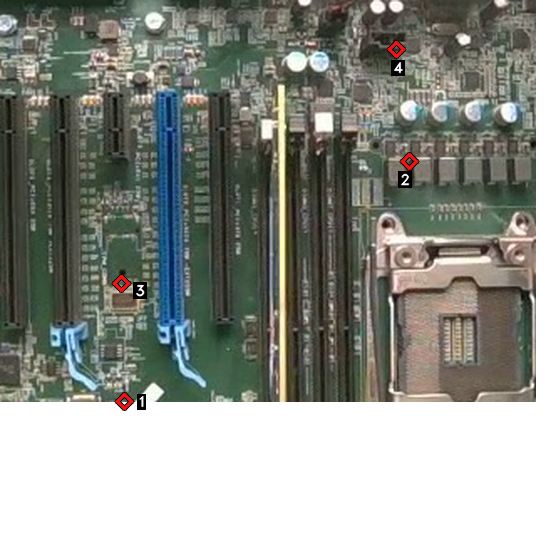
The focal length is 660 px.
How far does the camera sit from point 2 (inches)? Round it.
11 inches
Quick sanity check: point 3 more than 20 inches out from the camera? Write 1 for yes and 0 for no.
0
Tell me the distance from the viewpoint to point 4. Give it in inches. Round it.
10 inches
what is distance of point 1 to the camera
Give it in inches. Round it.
10 inches
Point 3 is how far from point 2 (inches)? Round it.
5 inches
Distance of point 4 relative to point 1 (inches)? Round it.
7 inches
